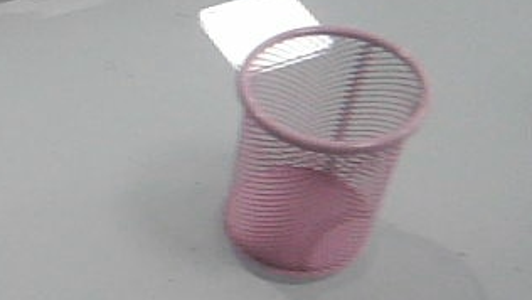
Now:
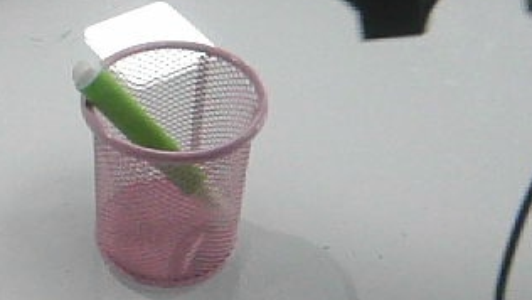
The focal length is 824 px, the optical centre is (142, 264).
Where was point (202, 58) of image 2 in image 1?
[366, 47]
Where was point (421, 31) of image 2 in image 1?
moved
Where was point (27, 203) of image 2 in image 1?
[158, 176]
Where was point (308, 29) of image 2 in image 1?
[464, 28]
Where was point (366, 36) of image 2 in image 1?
moved
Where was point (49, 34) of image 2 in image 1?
[195, 10]
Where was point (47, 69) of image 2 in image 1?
[190, 46]
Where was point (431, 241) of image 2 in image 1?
out of view
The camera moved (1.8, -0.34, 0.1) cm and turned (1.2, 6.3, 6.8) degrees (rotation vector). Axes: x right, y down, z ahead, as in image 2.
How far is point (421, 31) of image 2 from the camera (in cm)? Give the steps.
Match in image 1: it moved, so can't triangulate
Estimated depth ≈ 25.4 cm
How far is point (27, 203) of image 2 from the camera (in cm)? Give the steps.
Match in image 1: (158, 176)
Lens distortion: small
With the camera's turn undone = (158, 176) rotated by (-1.2, -6.3, -6.8) degrees = (58, 197)
Shift in x = 58 − 27 = 31 px
Pixels from centre = 58 − 142 = -84 px
Depth = (focal length × move right − pixels from centre × move ahead) / shift = (824 × 1.8 − (-84) × 0.1) / 31 = (1483.2 − (-8.4)) / 31 = 1491.6 / 31 = 48.1 cm
